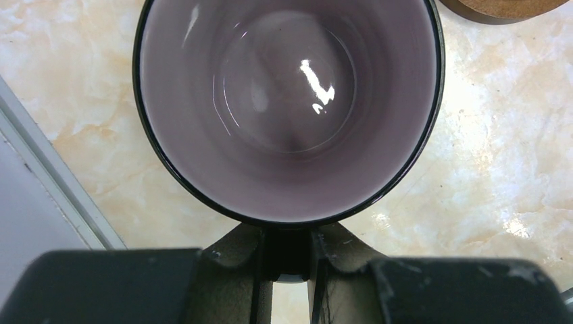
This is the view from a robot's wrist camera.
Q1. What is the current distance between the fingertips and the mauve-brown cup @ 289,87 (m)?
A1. I'd put it at 0.057 meters.

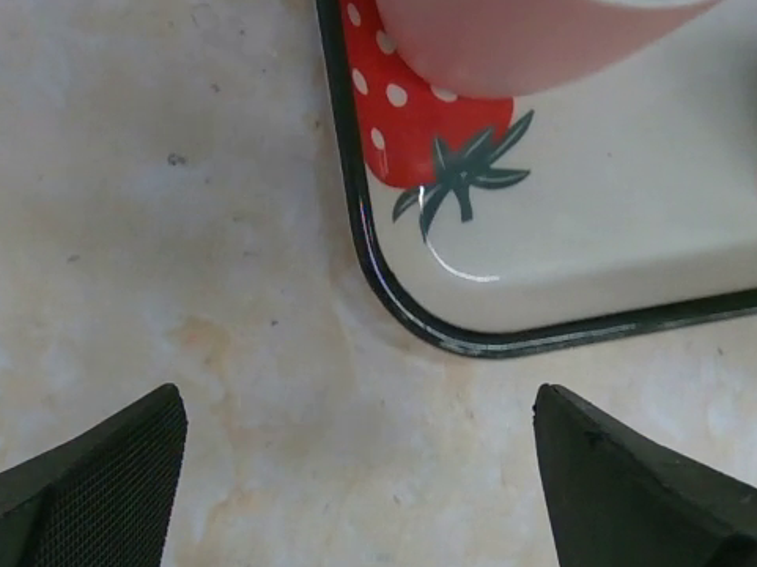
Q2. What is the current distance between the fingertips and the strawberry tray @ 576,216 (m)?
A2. I'd put it at 0.117 meters.

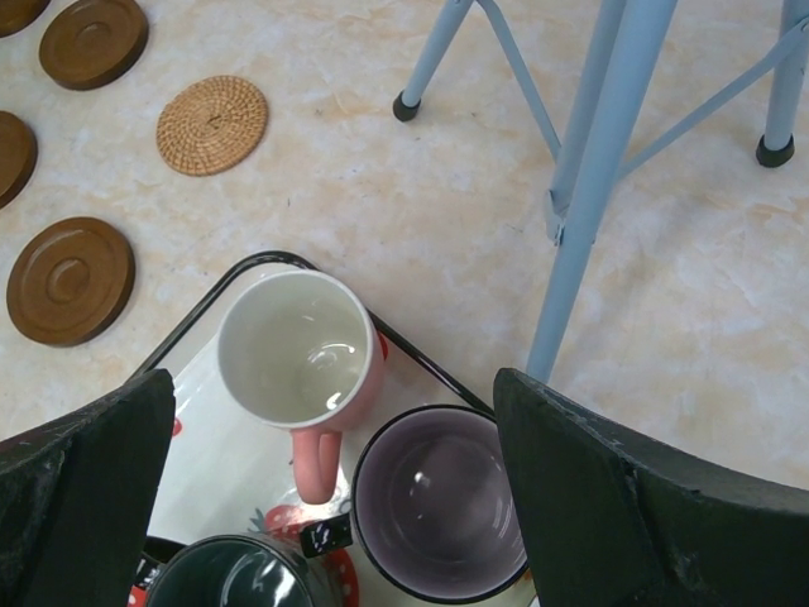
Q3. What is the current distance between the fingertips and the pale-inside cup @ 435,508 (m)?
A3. I'd put it at 0.213 meters.

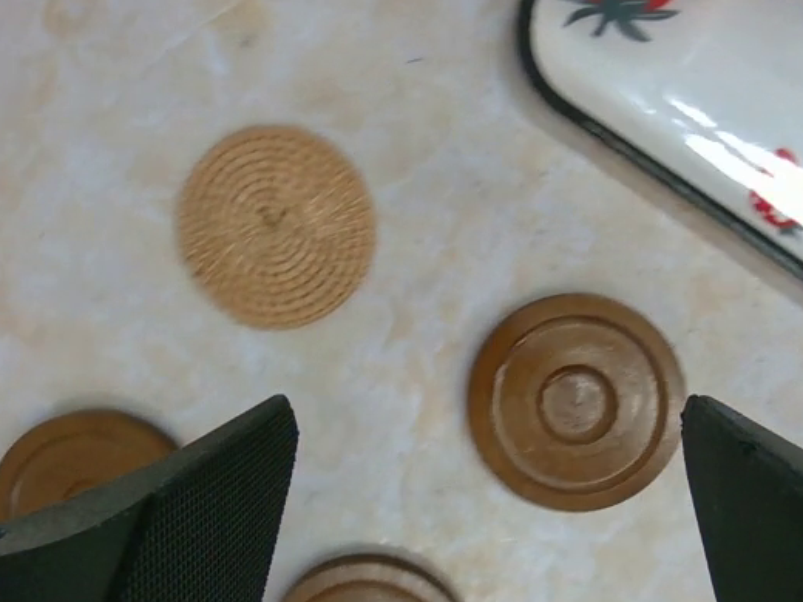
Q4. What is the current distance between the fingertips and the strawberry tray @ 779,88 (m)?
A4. I'd put it at 0.266 meters.

